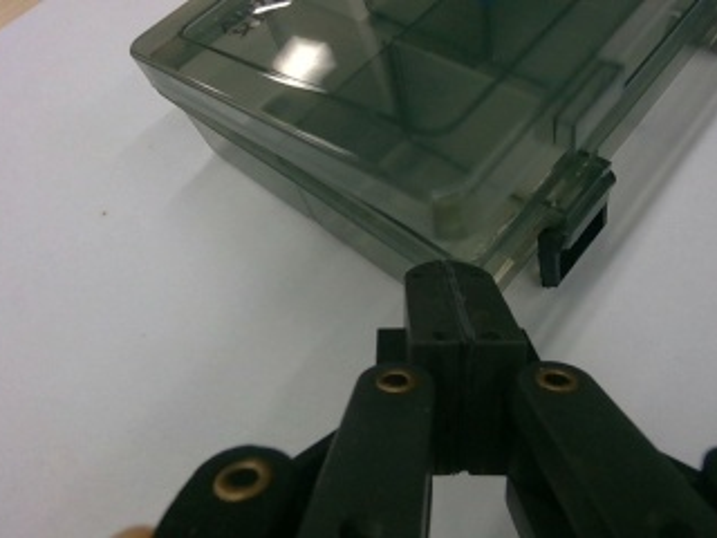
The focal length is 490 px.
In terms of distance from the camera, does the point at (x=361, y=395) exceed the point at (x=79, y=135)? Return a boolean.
False

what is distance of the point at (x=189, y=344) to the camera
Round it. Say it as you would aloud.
Sixteen centimetres.

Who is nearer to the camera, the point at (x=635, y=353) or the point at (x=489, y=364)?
The point at (x=489, y=364).

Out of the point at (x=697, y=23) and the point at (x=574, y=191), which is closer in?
The point at (x=574, y=191).

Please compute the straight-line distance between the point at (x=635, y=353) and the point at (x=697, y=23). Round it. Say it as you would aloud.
Ten centimetres.

